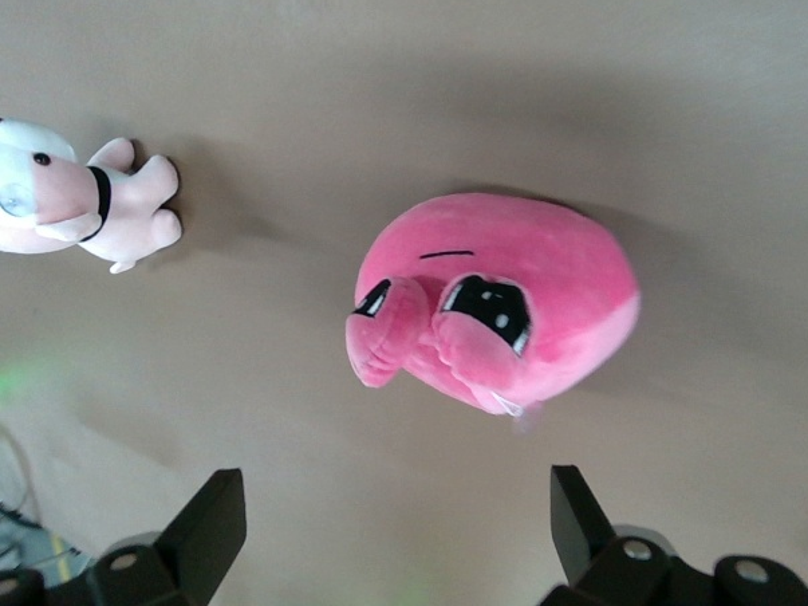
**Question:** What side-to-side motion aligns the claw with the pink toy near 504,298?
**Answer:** Looks like 2 inches right.

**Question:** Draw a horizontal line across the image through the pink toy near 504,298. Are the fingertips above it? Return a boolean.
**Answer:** False.

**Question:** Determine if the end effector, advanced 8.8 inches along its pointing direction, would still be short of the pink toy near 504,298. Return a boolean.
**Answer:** False

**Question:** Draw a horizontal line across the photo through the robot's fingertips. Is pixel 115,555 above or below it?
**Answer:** Pixel 115,555 appears below the robot's fingertips in the photo.

